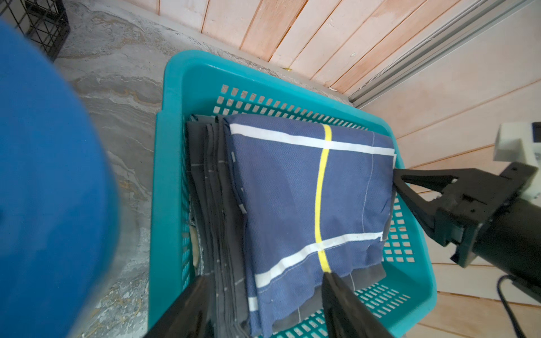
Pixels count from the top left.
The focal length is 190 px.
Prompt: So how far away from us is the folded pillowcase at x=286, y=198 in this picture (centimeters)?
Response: 17.6

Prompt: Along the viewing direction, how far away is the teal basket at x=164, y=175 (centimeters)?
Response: 12.4

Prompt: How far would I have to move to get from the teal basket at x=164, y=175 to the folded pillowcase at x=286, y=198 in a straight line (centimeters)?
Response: 10.2

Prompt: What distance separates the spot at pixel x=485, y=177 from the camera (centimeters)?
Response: 17.5

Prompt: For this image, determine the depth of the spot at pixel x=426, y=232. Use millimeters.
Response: 194

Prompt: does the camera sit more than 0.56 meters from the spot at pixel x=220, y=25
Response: nope

